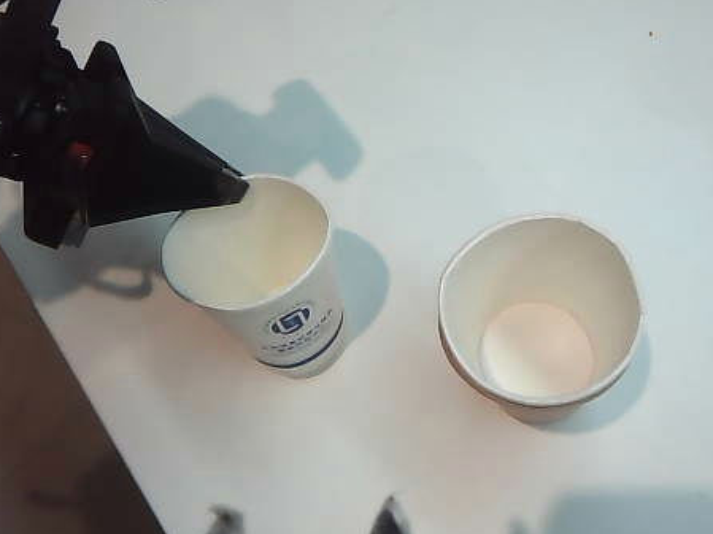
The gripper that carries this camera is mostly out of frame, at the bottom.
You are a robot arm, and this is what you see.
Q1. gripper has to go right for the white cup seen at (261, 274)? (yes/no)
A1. no

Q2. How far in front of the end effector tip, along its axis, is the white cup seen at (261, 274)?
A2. approximately 23.0 cm

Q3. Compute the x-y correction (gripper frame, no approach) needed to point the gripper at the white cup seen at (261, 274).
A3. 5.4 cm left, 12.2 cm down

